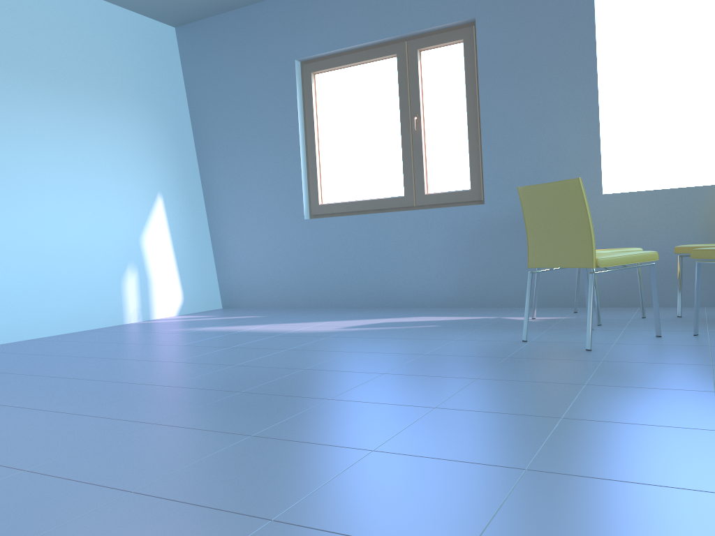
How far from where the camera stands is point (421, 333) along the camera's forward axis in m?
3.22

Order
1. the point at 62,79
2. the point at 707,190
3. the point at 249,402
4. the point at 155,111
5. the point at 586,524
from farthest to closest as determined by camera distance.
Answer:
the point at 155,111 → the point at 62,79 → the point at 707,190 → the point at 249,402 → the point at 586,524

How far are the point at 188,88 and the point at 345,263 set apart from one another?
86.0 inches

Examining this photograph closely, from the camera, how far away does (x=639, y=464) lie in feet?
4.13

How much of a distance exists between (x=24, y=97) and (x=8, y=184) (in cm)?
63

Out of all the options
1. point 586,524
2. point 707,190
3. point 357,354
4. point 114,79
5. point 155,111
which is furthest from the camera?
point 155,111

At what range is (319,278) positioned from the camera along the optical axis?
4.91m

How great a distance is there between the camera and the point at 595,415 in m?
1.61

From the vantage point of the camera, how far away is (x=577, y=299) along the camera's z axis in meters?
3.71

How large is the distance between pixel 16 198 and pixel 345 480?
3.53 metres

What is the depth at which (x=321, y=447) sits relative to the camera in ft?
4.84

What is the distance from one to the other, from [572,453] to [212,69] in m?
4.80

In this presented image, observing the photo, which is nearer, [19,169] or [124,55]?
[19,169]

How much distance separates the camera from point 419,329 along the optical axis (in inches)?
133

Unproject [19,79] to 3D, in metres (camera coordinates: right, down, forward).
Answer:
(-2.23, -1.24, 4.09)

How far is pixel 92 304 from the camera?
4.33m

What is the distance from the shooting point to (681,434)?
142cm

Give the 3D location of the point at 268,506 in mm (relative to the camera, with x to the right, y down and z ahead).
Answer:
(-166, 445, 1154)

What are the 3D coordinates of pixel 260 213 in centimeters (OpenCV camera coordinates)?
(-81, -46, 515)

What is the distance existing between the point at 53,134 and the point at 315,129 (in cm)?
189

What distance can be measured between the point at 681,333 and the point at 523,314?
1.10 m

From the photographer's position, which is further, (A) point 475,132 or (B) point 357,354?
(A) point 475,132

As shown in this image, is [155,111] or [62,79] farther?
[155,111]
